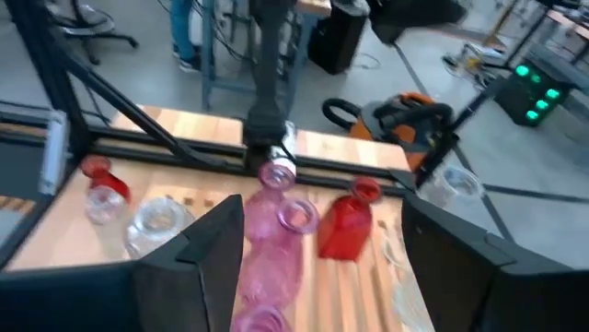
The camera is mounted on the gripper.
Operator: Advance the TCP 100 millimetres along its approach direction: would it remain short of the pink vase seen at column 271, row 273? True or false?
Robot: true
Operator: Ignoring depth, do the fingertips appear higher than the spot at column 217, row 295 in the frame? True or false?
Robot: true
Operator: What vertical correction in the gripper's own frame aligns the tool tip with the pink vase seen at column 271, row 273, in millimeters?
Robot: down 144
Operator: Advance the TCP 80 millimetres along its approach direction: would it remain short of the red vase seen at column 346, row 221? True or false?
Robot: true
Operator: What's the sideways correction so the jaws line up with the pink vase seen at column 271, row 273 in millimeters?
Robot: left 32
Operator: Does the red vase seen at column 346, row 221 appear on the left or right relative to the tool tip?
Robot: right
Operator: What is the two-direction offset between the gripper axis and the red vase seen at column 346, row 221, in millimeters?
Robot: right 49 and down 122
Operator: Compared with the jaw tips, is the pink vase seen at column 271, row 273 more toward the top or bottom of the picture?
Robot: bottom
